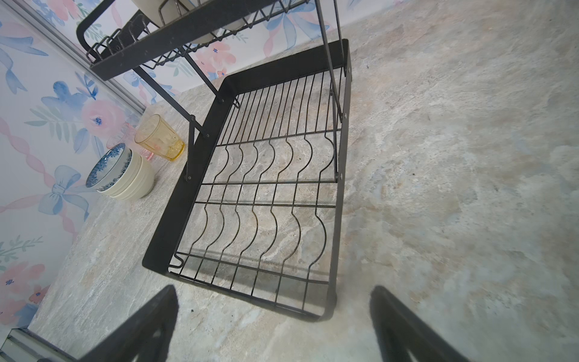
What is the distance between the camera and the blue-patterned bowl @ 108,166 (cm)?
47.0 cm

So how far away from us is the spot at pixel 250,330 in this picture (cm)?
27.2 cm

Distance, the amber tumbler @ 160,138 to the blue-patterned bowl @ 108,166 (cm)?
13.1 cm

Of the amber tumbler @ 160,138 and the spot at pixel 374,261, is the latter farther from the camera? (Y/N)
N

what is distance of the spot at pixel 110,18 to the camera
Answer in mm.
582 mm

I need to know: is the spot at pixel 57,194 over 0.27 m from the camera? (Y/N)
Y

